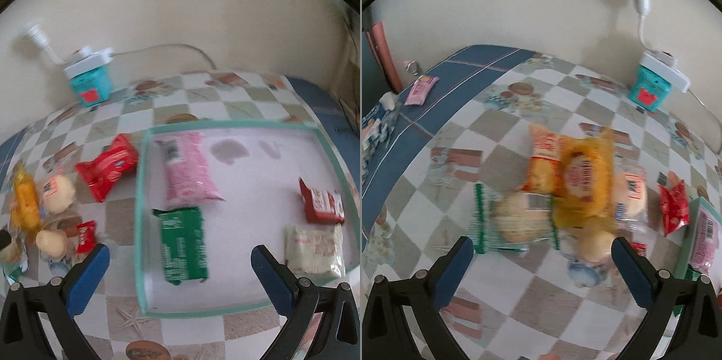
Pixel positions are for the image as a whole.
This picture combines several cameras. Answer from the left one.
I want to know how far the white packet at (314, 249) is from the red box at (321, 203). That's roughly 5.9 cm.
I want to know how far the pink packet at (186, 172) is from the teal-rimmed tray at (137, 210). That's roughly 6.6 cm.
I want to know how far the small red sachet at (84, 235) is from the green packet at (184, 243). That's roughly 12.6 cm.
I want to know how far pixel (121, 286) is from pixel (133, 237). That's roughly 6.2 cm.
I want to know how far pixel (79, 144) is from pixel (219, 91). That's roughly 30.4 cm.
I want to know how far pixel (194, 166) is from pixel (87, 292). That's roughly 15.3 cm.
